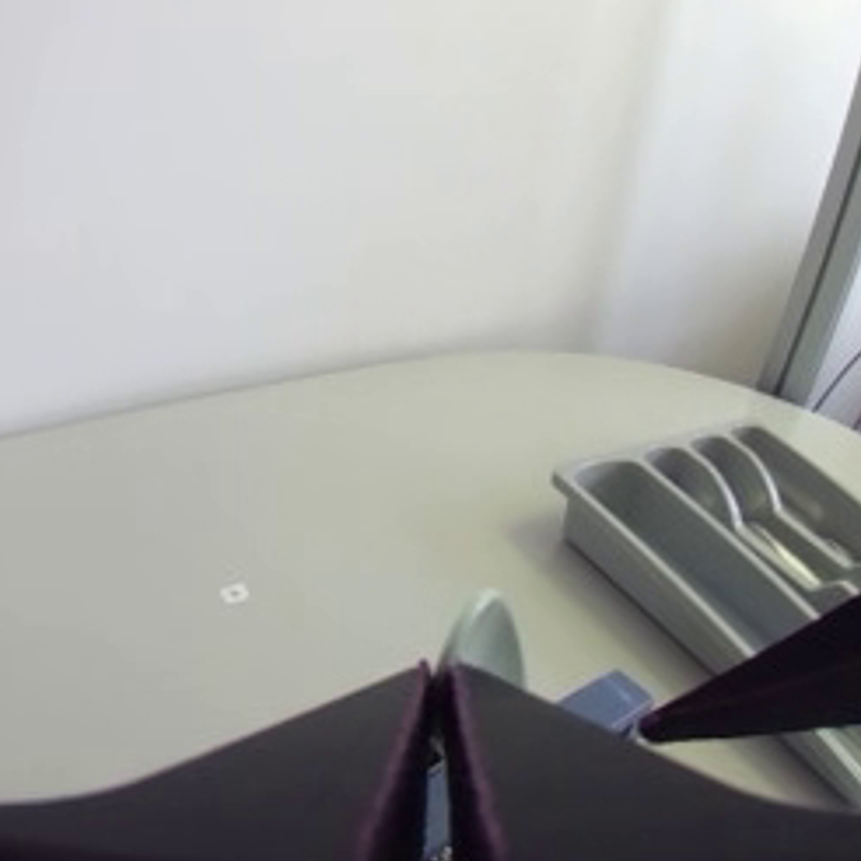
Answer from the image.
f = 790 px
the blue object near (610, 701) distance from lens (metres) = 0.227
